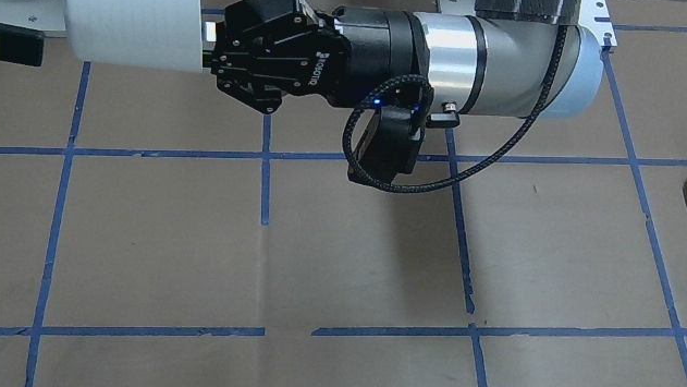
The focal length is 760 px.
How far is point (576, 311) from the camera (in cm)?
88.0
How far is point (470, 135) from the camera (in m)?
1.00
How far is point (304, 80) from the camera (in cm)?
56.9
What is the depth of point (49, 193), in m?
0.93
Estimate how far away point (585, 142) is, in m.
1.00
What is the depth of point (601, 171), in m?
0.98
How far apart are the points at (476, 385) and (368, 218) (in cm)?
23.6
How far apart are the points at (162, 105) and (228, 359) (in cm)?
36.3
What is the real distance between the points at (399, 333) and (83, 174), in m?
0.43
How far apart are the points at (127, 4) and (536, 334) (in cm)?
59.7
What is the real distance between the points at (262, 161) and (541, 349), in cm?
40.6
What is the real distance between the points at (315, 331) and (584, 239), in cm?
35.3
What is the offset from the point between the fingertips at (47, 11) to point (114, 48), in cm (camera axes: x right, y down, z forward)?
4.4, 2.4, 0.0
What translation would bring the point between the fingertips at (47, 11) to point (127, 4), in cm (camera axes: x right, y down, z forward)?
5.6, 0.0, -1.5
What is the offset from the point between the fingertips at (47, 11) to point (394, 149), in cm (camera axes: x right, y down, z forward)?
22.8, 8.6, 3.8
